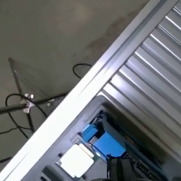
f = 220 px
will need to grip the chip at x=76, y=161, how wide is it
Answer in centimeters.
4.9 centimeters.
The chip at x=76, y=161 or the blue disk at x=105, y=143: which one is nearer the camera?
The blue disk.
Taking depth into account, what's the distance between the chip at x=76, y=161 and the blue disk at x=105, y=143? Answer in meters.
0.159 meters.
